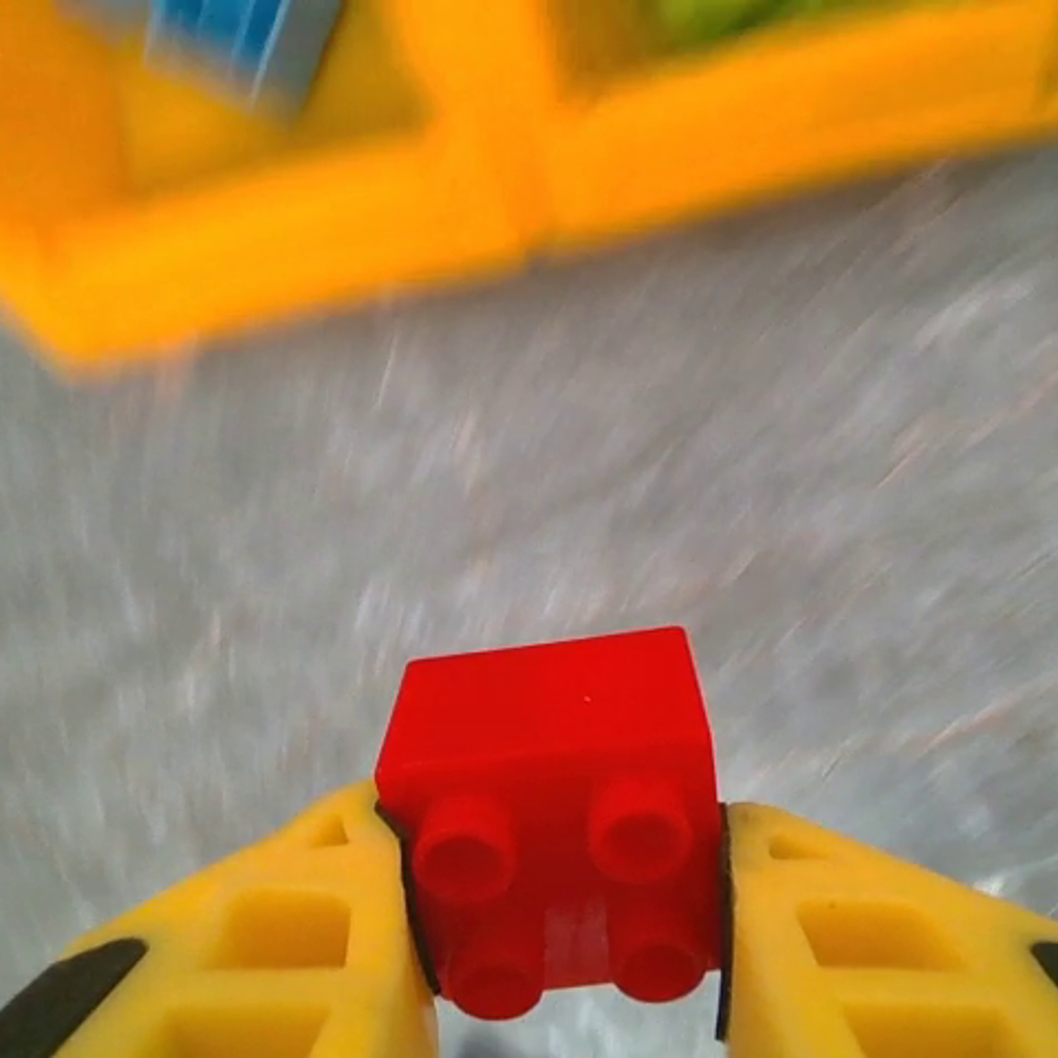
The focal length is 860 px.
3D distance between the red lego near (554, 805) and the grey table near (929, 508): 15.2 cm.
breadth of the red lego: 3.1 cm.
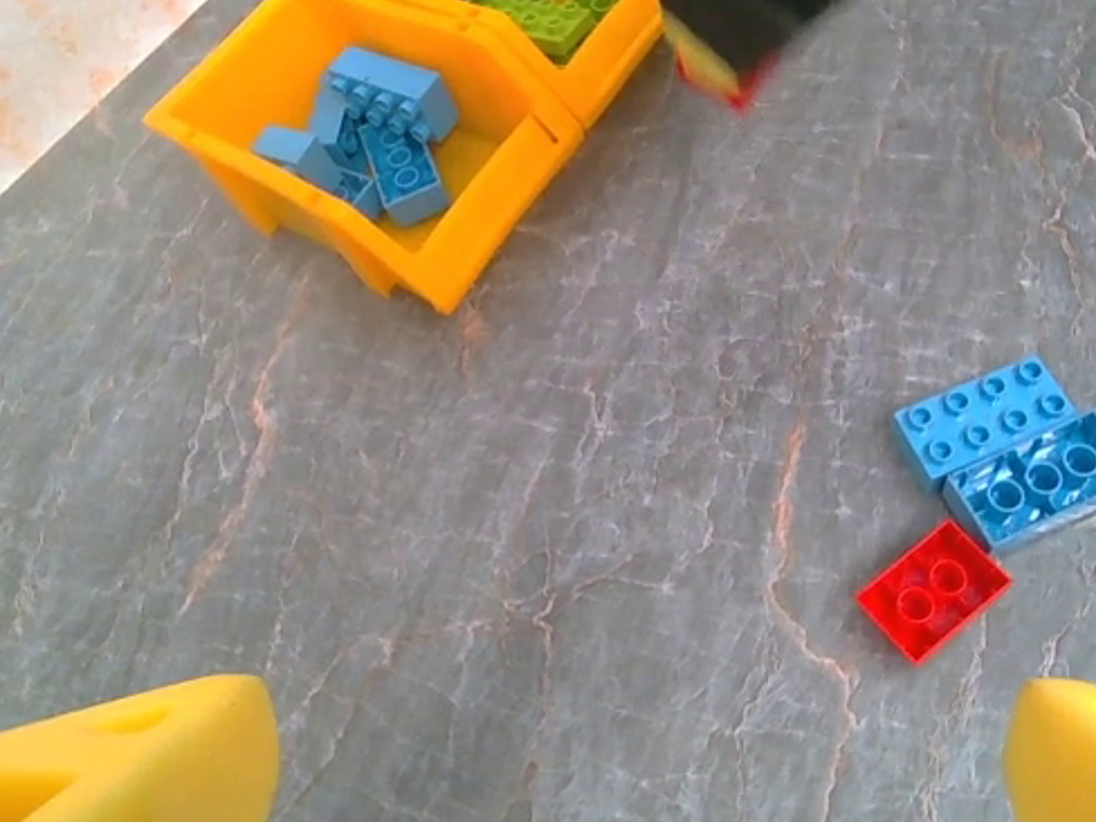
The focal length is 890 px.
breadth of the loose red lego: 3.2 cm.
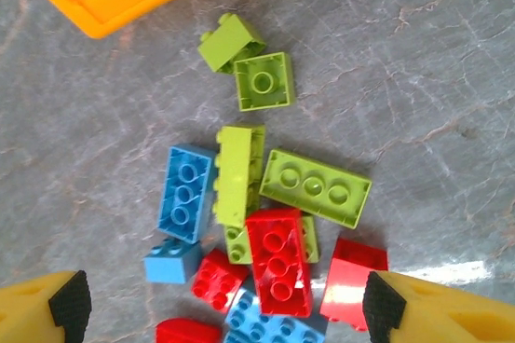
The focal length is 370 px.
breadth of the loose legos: 3.4 cm.
